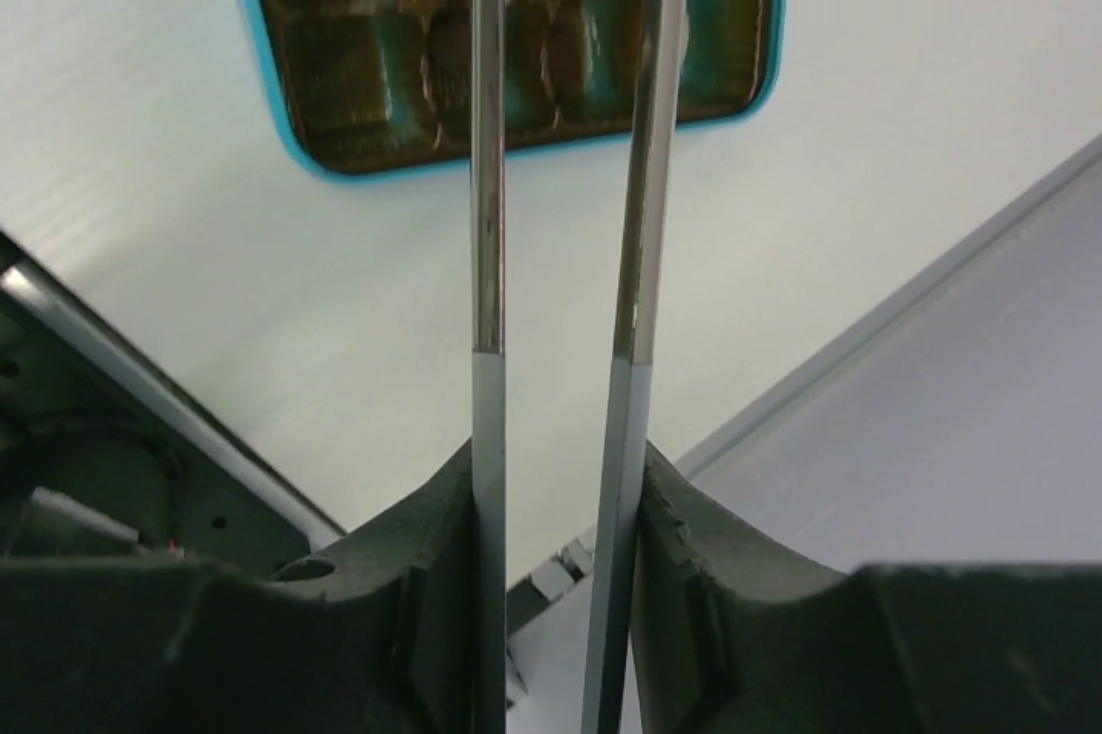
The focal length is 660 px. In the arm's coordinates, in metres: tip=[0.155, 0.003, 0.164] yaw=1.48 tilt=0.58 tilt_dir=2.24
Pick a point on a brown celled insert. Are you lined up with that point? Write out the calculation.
Brown celled insert: at (371, 54)
Where the gripper would land: (395, 243)
Error right in the picture ≈ -0.007 m
Error up in the picture ≈ 0.074 m
Picture right, in the arm's axes = (cos(yaw), sin(yaw)) = (cos(1.48), sin(1.48)) = (0.091, 0.996)
Picture up, in the arm's axes = (-sin(yaw), cos(yaw)) = (-0.996, 0.091)
Move = error right * picture right + error up * picture up = -0.007 * (0.091, 0.996) + 0.074 * (-0.996, 0.091) = (-0.074, 0.000) m
Goal = tip + move = (0.155, 0.003) + (-0.074, 0.000) = (0.081, 0.003) m
Distance to move = sqrt((-0.074)^2 + 0.000^2) = 0.074 m
Lined up (within 0.02 m)? 0.074 >= 0.02, so no
